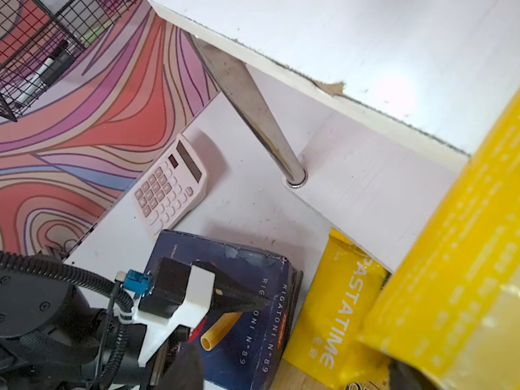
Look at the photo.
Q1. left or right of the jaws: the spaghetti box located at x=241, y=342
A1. left

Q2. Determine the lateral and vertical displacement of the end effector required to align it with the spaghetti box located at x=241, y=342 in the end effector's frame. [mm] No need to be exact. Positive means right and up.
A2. (-52, -270)

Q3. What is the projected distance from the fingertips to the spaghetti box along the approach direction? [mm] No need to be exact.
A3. 214

